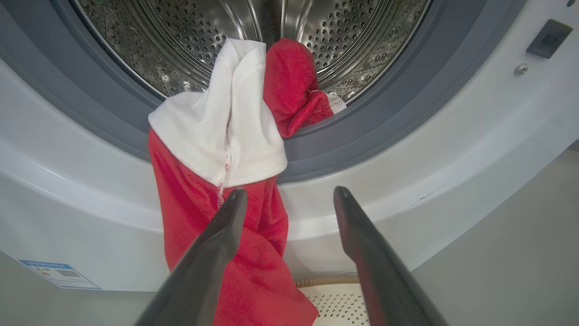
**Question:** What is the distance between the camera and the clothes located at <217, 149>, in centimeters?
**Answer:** 18.1

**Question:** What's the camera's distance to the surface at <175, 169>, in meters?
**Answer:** 0.174

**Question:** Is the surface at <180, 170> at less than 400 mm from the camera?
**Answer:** Yes

